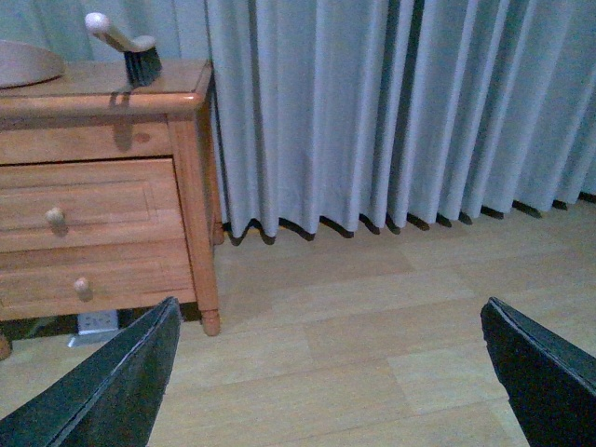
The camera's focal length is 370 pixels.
For this photo, is the spot at [568, 137] or the nightstand @ [102, 213] closer to the camera?
Answer:
The nightstand @ [102, 213]
What is the depth value of the spot at [367, 82] in inches?
Answer:
Around 34.0 inches
How far does the spot at [450, 63] sit from the nightstand @ [102, 213] in inches?
Answer:
Around 31.7 inches
Could you estimate how far the spot at [476, 223] is from the camera in inches?
Answer:
Around 49.6 inches
I'd like the distance from the camera to the spot at [297, 187]. (Unit: inches)
Answer:
Around 39.4 inches
Let me know the depth of the spot at [450, 63]. (Unit: inches)
Answer:
Around 33.9 inches
What is the distance between the spot at [297, 187] and the spot at [392, 30], measured point to point in inches?
Answer:
Around 17.0 inches
